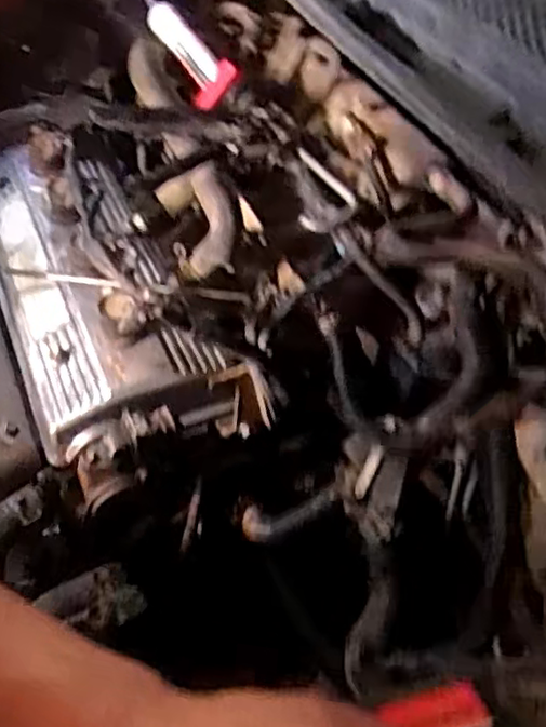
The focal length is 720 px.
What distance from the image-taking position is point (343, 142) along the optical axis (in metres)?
0.707

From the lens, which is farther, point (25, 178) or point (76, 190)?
point (25, 178)

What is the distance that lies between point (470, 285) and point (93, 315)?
0.313 meters

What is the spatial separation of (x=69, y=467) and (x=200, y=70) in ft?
1.367

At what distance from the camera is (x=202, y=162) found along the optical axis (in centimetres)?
63.8

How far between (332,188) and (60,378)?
0.930 feet

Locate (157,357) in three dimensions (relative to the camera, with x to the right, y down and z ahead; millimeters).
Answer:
(-98, -6, 589)

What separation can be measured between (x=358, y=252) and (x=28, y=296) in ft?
0.970

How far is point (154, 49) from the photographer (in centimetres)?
75.9

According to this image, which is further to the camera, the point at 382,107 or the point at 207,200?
the point at 382,107

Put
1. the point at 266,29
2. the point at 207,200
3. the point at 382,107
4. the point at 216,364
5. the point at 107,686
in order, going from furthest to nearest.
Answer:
the point at 266,29 > the point at 382,107 > the point at 207,200 > the point at 216,364 > the point at 107,686

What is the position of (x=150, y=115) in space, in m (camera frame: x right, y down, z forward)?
(-0.113, -0.224, 0.641)

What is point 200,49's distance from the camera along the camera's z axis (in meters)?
0.725

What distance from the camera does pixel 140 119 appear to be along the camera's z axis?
63.3 cm

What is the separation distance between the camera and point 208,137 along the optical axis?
2.139 ft

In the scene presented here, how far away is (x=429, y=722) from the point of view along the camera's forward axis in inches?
15.71

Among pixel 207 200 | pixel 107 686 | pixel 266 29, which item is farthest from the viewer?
pixel 266 29

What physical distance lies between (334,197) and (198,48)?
23.4cm

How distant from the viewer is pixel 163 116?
2.143 ft

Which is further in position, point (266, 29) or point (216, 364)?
point (266, 29)

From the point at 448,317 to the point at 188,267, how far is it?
9.00 inches

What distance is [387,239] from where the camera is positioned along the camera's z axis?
592 mm

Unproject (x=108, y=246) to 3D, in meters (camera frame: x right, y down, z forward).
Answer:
(-0.141, -0.099, 0.595)
